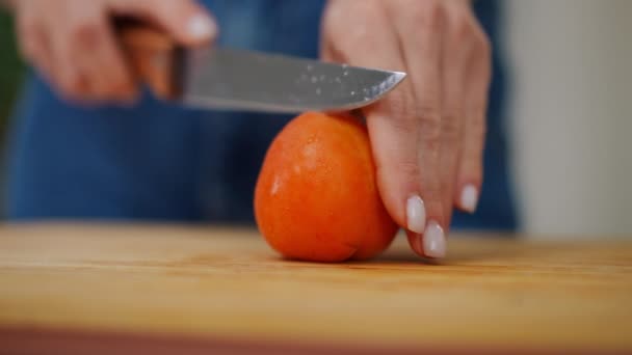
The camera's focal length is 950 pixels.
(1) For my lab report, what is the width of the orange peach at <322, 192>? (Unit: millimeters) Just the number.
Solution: 54
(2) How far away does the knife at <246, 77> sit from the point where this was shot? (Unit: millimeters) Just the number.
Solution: 415
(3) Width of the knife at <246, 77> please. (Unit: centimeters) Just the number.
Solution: 2.6
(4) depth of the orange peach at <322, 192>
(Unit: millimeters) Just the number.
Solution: 334
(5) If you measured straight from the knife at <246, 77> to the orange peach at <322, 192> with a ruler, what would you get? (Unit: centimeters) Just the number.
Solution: 10.1
